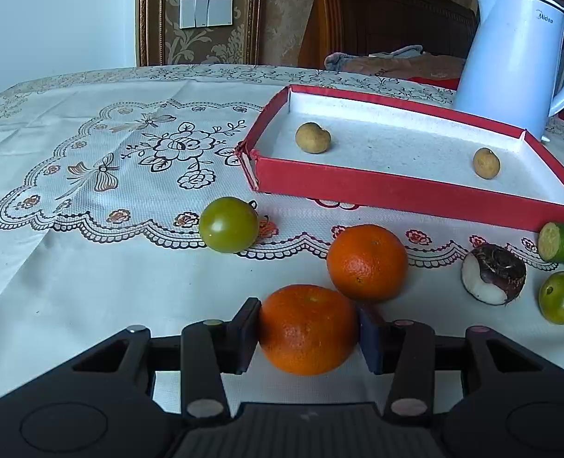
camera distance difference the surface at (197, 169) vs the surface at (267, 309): 0.15 meters.
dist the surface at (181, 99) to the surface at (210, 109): 0.06 meters.
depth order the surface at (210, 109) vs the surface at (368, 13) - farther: The surface at (368, 13).
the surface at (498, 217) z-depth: 0.24 meters.
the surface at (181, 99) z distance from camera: 0.44 meters.
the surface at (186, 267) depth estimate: 0.20 meters.
